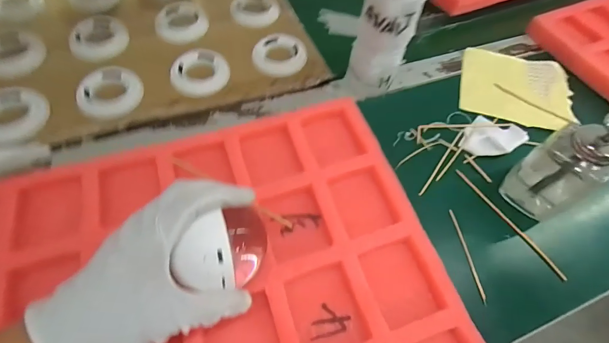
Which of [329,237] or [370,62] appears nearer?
[329,237]

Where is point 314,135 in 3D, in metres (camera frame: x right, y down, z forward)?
(0.010, -0.038, 0.347)

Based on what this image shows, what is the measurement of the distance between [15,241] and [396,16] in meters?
0.394

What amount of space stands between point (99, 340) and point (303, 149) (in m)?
0.226

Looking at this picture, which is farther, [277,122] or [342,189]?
[277,122]

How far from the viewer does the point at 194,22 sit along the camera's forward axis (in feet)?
1.534

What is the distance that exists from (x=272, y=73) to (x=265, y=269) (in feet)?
0.826

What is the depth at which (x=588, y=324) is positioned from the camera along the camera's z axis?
2.967 feet

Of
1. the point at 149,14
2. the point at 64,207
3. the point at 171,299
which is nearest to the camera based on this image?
the point at 171,299

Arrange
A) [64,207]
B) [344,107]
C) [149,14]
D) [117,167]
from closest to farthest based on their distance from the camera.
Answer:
[64,207]
[117,167]
[344,107]
[149,14]

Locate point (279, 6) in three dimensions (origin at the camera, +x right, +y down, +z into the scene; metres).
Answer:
(-0.038, -0.254, 0.501)

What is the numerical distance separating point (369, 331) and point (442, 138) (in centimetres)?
24.2

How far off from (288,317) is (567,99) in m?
0.454

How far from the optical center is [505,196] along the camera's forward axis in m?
0.359

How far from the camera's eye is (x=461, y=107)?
0.426m

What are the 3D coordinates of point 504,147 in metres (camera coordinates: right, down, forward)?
(0.232, -0.028, 0.379)

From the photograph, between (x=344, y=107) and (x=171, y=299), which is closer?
(x=171, y=299)

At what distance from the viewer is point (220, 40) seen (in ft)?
1.558

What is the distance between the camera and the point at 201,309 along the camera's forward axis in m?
0.224

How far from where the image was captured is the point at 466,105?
0.426 metres

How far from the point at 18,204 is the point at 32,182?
0.070ft

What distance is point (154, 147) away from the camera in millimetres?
335

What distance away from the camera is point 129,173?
1.046 ft
